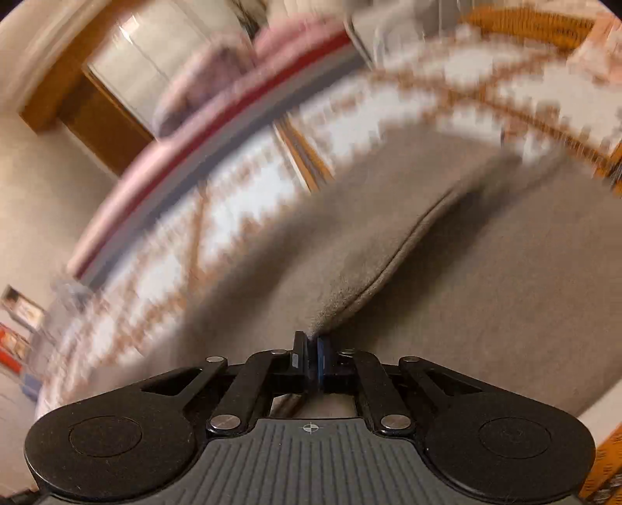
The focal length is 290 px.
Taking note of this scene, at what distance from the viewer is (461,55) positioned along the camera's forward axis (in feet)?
1.046

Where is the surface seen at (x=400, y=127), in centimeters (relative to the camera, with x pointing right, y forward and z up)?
(9.7, 27.6, 15.3)

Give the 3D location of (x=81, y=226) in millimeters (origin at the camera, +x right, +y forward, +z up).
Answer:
(-2788, 2658, 513)

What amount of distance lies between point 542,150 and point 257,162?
40.1cm

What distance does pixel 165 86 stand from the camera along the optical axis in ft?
9.178

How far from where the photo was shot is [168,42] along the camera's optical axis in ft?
7.891

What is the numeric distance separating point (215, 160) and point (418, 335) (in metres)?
1.082

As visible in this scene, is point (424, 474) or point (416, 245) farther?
point (416, 245)

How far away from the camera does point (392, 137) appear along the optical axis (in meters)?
0.270

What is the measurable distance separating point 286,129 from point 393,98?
21.1 centimetres

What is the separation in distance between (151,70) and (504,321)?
410.7 cm

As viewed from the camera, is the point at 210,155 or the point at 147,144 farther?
the point at 147,144

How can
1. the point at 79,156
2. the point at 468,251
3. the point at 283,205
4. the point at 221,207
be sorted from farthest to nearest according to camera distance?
the point at 79,156 > the point at 221,207 > the point at 283,205 > the point at 468,251

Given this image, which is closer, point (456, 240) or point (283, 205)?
point (456, 240)

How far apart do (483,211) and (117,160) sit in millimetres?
4668

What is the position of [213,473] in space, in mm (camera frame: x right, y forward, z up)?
(-18, 40, -37)

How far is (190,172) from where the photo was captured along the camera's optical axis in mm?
1023

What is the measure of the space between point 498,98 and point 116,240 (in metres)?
1.423

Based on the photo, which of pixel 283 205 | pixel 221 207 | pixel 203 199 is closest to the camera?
pixel 283 205

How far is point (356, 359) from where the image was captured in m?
0.091

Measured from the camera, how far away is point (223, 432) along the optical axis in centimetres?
5.3

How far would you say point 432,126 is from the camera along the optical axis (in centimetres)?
24.9

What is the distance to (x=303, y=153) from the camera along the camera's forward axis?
366 mm
